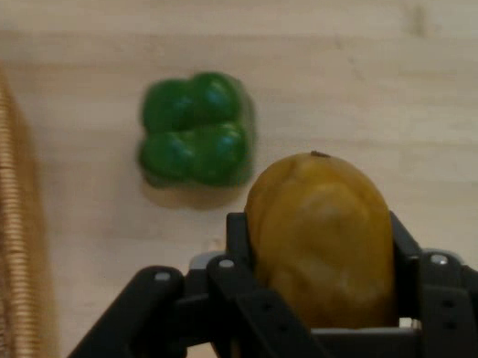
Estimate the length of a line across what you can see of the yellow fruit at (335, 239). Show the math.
Physical span ~ 3.8 cm
Opposite edges: (252, 246), (391, 235)
Apparent span = sqrt((391 - 252)**2 + (246 - 235)**2) = 139 px
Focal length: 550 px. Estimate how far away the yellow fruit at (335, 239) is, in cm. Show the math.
Depth = focal length * physical span / apparent span = 550 * 3.8 / 139 = 15.0 cm
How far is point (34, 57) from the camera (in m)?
0.410
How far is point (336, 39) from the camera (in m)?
0.375
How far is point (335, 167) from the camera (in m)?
0.161
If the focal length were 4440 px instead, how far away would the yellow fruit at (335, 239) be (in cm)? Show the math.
Depth = focal length * physical span / apparent span = 4440 * 3.8 / 139 = 121.4 cm
